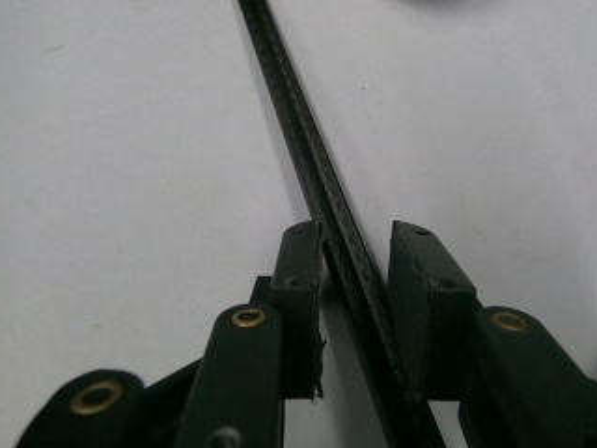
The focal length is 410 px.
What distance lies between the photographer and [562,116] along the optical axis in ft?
0.404

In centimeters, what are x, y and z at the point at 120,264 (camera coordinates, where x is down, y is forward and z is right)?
(1.1, 11.5, -4.9)

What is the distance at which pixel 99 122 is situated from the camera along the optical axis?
131mm

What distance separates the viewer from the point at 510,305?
0.105m

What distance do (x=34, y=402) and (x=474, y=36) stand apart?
169mm

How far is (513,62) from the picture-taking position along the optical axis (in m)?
0.130

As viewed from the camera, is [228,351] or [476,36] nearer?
[228,351]

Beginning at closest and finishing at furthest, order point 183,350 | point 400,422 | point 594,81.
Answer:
point 400,422 < point 183,350 < point 594,81

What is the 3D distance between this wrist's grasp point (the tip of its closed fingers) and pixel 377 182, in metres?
0.023

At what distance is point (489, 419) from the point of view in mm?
59

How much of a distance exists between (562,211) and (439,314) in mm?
73

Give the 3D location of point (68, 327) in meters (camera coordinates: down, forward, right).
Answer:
(0.028, 0.110, -0.061)

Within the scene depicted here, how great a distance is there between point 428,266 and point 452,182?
54mm

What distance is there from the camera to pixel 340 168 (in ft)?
0.392

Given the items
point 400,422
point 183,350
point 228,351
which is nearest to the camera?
point 228,351

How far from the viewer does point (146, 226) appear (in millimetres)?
118

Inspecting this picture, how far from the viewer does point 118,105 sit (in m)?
0.132

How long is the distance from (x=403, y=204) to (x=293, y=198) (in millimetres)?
32

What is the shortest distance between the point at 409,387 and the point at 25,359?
0.319ft

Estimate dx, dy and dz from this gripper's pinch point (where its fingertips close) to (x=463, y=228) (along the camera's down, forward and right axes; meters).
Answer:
(-0.005, 0.001, 0.033)

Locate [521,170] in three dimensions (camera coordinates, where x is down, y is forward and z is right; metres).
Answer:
(-0.016, 0.118, 0.066)

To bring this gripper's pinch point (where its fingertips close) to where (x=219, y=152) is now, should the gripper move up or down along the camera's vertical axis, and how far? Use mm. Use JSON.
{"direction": "up", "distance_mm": 28}

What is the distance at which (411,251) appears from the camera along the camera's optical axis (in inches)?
3.08

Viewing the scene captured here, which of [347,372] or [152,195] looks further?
[152,195]

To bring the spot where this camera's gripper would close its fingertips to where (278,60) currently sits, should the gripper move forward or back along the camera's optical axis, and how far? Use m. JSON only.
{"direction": "forward", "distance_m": 0.022}

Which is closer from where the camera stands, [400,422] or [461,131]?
[400,422]
